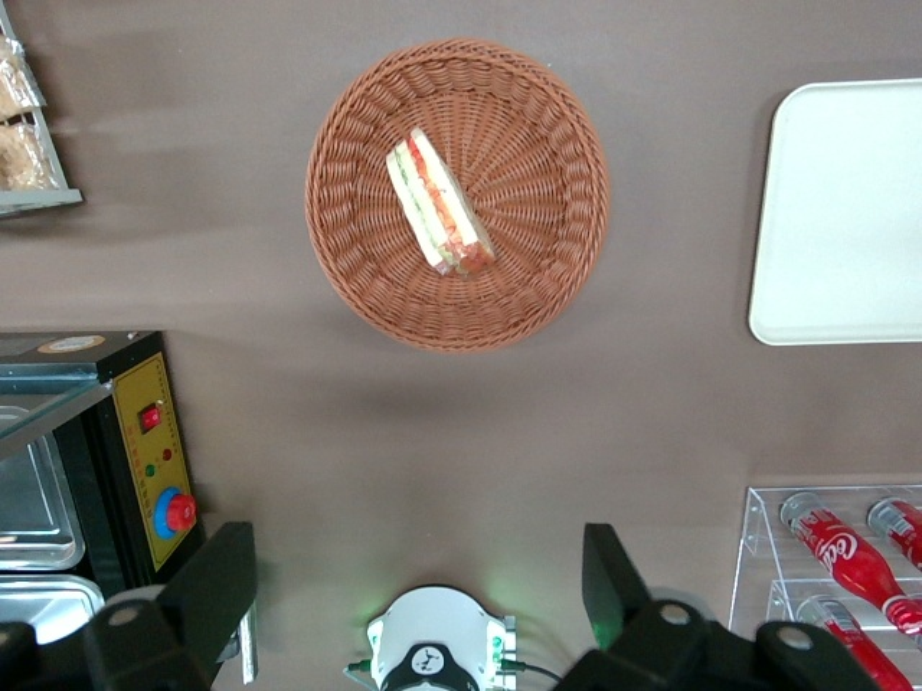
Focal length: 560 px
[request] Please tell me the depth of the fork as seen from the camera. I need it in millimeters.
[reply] no fork in view
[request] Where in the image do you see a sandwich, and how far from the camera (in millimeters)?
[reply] <440, 209>, 494 mm
